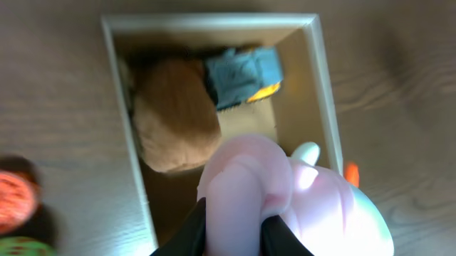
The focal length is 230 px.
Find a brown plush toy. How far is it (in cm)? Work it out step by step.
Location: (174, 117)
Opposite edges: (161, 62), (188, 168)
Span in the image = sqrt((188 - 161)**2 + (168 - 62)**2) = 109 px
Actual span ~ 10.0 cm
Distance = focal length * actual span / span in the image = 230 * 10.0 / 109 = 21.1 cm
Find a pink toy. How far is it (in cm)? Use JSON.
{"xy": [258, 184], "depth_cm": 7.6}
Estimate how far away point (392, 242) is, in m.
0.417
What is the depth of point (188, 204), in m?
0.274
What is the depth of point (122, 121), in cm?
25.2
